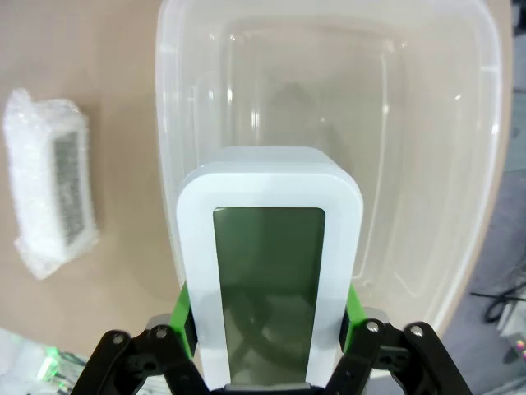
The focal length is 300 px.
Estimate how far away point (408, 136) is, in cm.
25.0
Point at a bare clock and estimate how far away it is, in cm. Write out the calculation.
Position in the image: (270, 246)
Edge pixels: (184, 267), (352, 267)
Size in the image = 352 - 184 = 168 px
Actual size ≈ 6.0 cm
Distance from the camera = focal length * actual size / size in the image = 300 * 6.0 / 168 = 10.7 cm
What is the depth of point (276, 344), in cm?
11.6
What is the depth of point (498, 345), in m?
1.71
